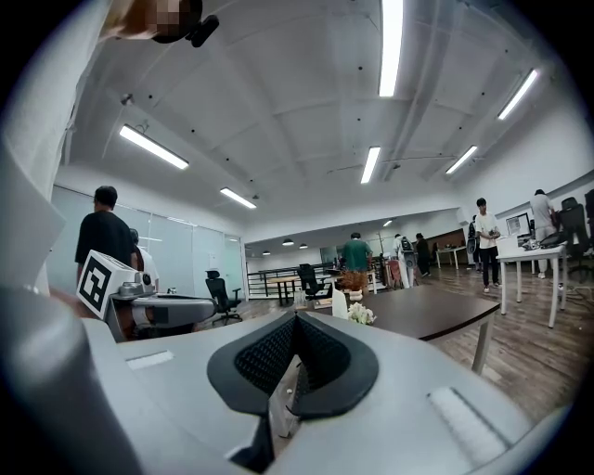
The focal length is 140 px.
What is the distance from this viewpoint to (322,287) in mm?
3518

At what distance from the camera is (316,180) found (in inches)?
168.61

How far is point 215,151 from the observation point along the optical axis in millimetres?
2591

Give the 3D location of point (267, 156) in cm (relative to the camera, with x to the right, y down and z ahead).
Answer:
(-71.1, -206.8, 307.5)

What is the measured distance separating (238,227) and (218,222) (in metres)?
0.96

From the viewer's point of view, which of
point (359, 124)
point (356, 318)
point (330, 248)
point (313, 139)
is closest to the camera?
point (356, 318)

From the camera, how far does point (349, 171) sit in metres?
3.78

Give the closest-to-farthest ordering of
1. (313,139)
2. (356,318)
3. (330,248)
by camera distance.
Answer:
1. (356,318)
2. (313,139)
3. (330,248)

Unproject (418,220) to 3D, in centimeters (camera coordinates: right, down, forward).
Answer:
(506.6, -87.1, 476.4)

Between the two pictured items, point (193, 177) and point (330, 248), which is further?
point (330, 248)

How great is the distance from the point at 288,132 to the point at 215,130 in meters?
1.46

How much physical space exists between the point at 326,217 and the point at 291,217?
1.14 metres

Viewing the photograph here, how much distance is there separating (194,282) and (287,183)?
3.82 m

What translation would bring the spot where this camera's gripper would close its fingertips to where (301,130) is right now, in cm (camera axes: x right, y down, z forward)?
(9.5, -235.6, 236.1)

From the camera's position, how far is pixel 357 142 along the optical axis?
271.8 centimetres

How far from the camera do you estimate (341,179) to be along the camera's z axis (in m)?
4.19

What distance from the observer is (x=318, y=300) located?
111.9 cm

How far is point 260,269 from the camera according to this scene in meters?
5.90

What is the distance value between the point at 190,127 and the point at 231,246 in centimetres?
357.0

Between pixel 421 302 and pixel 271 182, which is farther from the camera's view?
pixel 271 182

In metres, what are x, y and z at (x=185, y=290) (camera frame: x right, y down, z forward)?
(-2.522, 1.124, 2.576)

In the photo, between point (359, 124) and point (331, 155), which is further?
point (331, 155)

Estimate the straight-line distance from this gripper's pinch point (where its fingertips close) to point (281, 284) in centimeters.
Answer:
468.9

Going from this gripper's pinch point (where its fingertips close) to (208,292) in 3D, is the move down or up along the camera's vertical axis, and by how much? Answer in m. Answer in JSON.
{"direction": "down", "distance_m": 1.290}

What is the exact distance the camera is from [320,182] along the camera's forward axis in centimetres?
436.5

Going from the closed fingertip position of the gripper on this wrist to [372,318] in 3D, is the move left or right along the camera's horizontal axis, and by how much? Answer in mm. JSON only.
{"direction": "right", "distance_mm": 381}

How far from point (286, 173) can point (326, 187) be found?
4.692 ft
